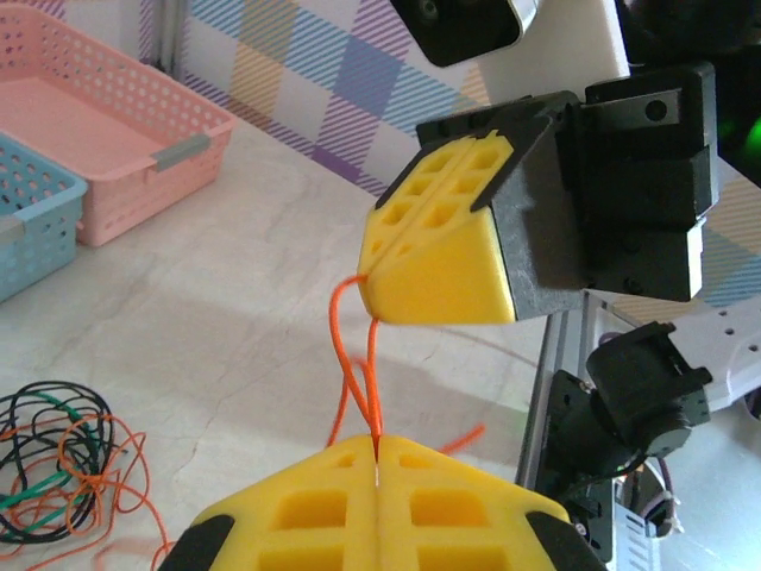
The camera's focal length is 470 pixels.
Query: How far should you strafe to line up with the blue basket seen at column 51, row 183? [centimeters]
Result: left 25.9 cm
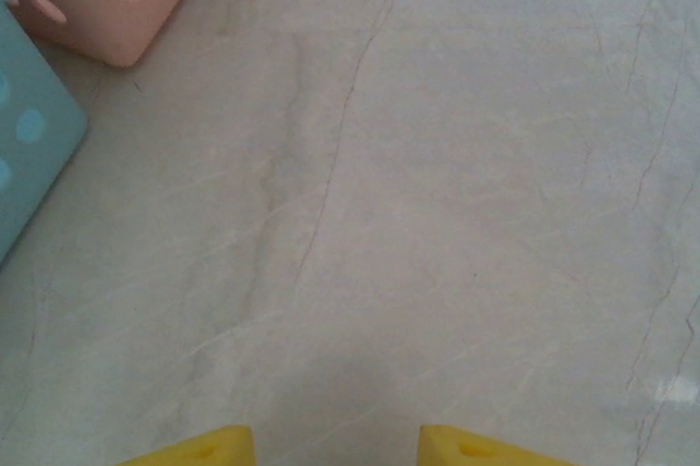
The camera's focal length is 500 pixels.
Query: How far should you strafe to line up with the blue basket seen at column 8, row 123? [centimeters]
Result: left 7.5 cm
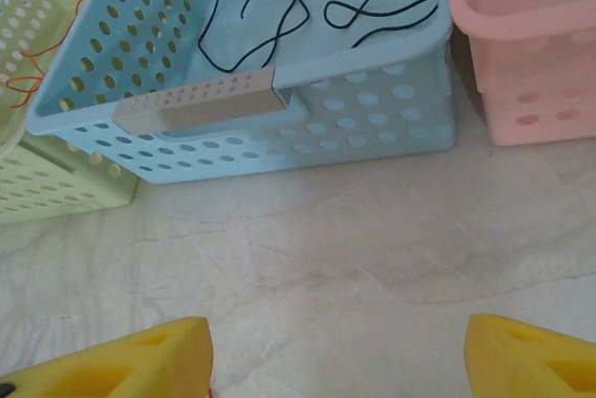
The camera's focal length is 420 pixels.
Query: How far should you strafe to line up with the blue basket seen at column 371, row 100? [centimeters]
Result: right 1.5 cm
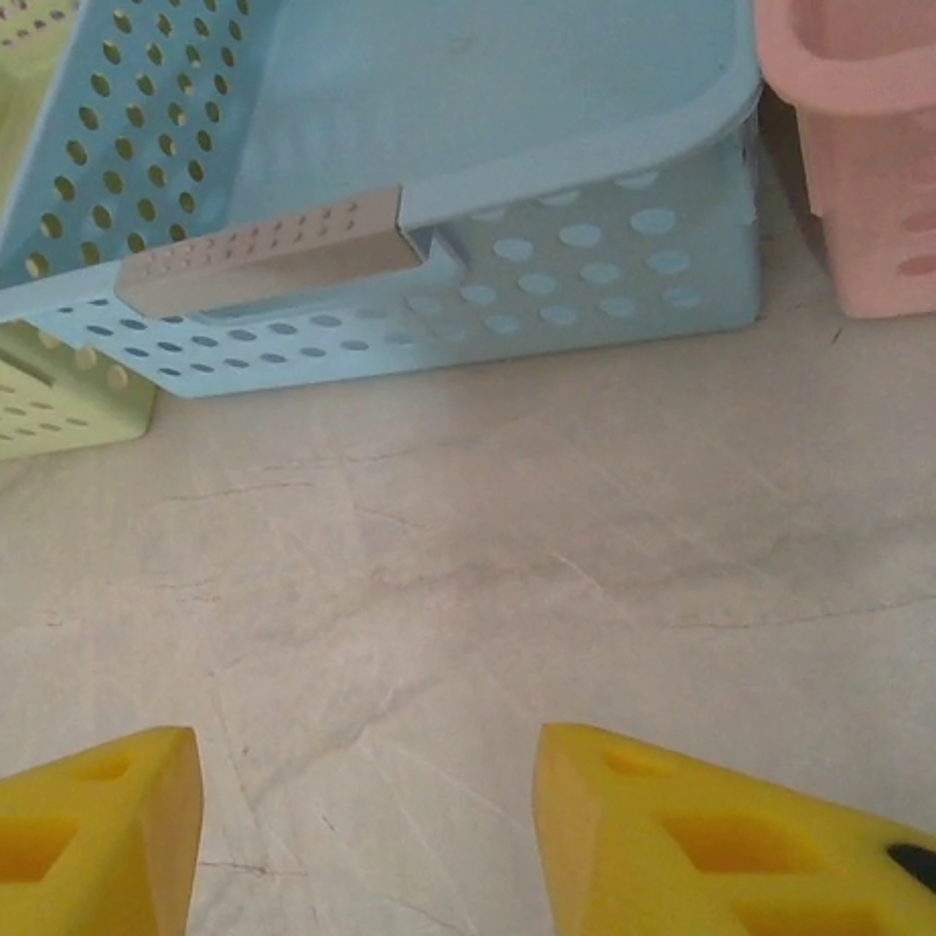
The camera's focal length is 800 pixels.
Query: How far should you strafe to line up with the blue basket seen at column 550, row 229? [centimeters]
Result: right 3.8 cm
